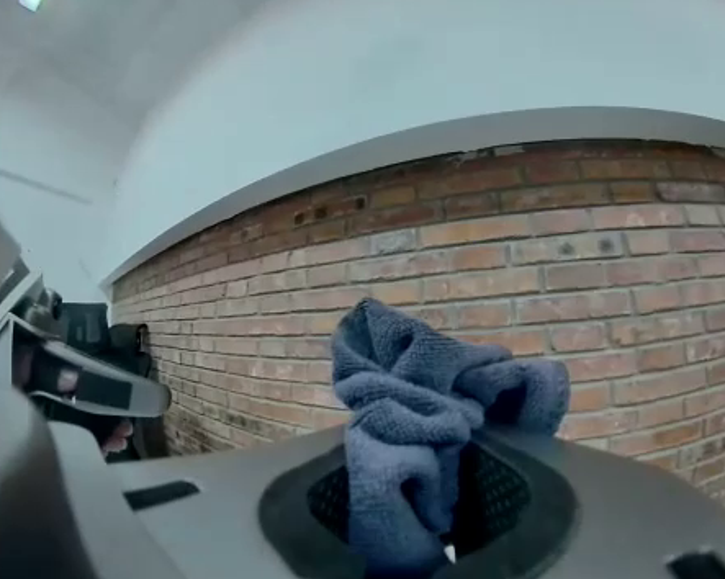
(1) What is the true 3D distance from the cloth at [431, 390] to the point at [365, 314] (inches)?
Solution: 1.6 inches
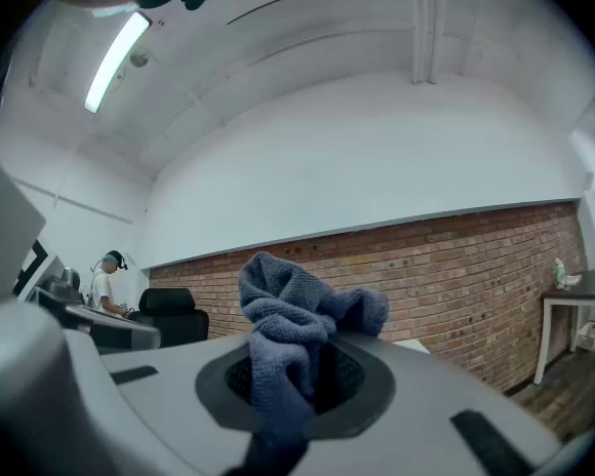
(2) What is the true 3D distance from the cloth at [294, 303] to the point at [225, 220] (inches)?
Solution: 49.2 inches
